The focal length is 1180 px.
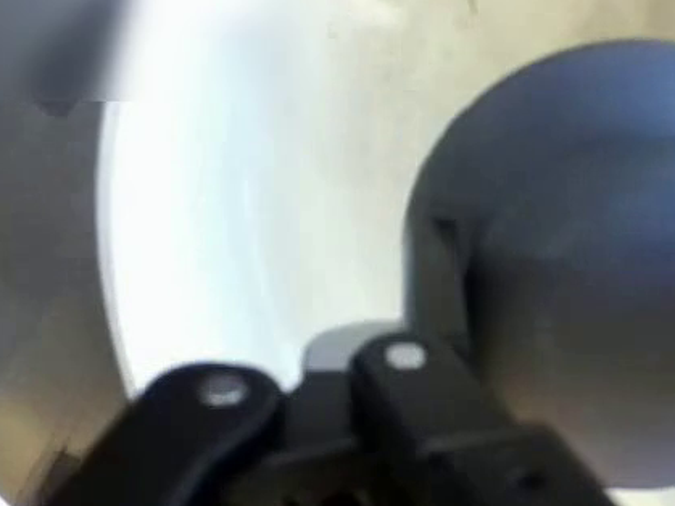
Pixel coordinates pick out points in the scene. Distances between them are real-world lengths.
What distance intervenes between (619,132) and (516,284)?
1.00 inches

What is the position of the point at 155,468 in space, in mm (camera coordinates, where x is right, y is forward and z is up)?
(-16, 108, -19)

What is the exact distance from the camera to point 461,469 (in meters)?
0.10

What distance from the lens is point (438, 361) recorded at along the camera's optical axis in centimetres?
12.5

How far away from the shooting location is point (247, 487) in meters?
0.11

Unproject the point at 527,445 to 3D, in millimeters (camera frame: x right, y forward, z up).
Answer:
(16, 102, -17)

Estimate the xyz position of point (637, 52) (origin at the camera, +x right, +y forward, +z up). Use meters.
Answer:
(0.043, 0.166, 0.029)

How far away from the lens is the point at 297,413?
12.4 centimetres

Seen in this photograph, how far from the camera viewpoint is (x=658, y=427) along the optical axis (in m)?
0.16

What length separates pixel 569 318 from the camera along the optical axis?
15.2 centimetres

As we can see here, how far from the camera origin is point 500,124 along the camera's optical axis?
6.59 inches

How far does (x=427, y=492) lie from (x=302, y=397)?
0.096 ft

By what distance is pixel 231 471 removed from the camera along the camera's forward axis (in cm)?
11.1

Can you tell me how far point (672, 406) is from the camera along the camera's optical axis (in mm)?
155
